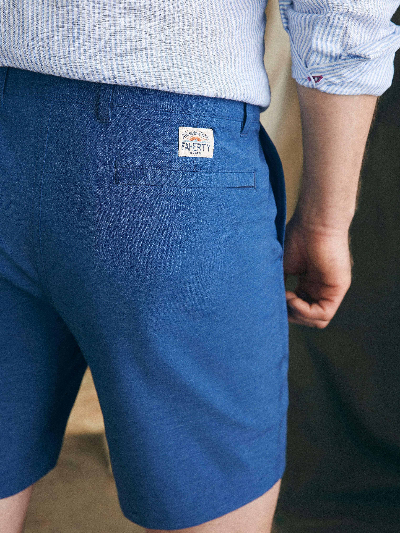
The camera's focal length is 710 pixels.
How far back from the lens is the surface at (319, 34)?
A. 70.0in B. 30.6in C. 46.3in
B.
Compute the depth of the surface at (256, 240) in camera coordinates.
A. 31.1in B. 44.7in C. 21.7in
A.
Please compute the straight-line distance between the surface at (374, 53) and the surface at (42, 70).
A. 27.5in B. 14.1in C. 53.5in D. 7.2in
B.
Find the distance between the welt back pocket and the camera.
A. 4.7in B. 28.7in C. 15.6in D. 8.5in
B.
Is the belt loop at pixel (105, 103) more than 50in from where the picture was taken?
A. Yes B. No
B.
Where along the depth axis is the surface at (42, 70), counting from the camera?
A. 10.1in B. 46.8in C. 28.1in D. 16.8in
C.
